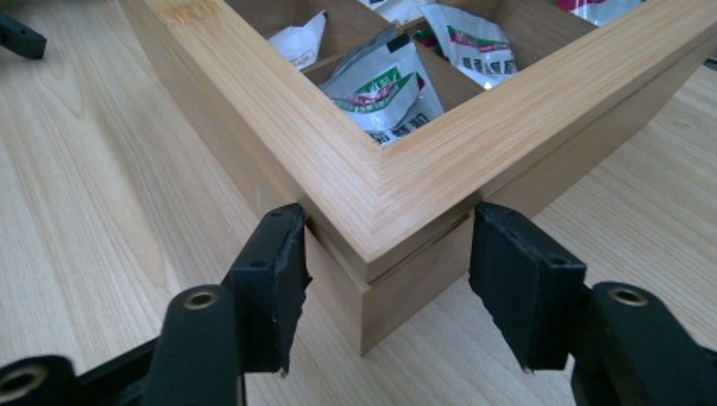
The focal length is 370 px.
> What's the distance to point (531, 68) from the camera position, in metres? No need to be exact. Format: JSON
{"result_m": 0.10}
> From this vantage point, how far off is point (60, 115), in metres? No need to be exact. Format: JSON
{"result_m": 0.23}
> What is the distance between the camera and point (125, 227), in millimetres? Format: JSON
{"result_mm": 187}
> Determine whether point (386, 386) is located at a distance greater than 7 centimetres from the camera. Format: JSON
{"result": true}
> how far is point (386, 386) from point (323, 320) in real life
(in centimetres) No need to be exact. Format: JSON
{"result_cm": 4}
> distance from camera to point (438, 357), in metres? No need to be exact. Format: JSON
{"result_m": 0.15}
